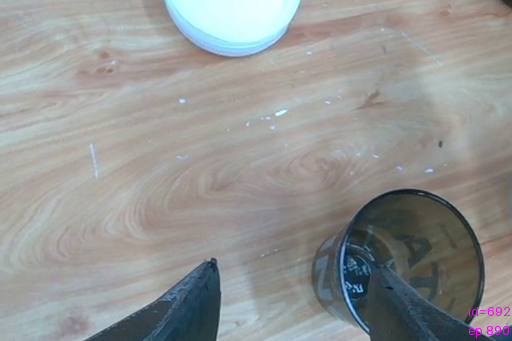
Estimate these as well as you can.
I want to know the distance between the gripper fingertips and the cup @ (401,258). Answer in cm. Around 21 cm to the cup @ (401,258).
